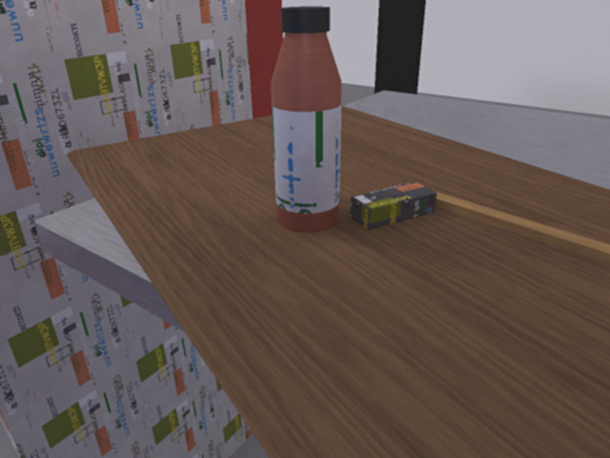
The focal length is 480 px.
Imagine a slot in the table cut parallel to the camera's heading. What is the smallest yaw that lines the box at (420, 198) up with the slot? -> 63°.
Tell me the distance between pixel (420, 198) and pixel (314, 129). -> 3.9 inches.
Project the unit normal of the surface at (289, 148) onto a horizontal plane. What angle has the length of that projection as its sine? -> 90°.
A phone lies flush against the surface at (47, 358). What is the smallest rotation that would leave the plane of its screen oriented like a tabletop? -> 90°.
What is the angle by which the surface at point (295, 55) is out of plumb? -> 19°.
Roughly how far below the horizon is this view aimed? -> 28°.
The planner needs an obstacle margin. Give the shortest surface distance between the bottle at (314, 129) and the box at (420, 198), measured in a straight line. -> 0.3 inches.
